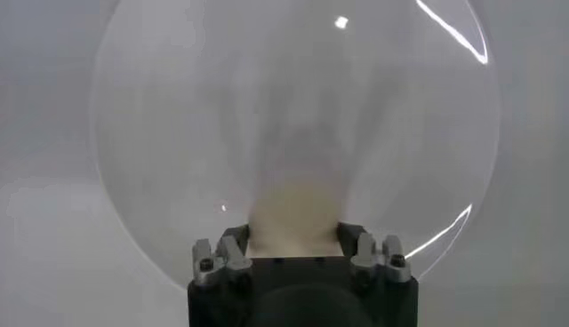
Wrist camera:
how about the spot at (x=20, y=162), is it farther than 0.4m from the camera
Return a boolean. false
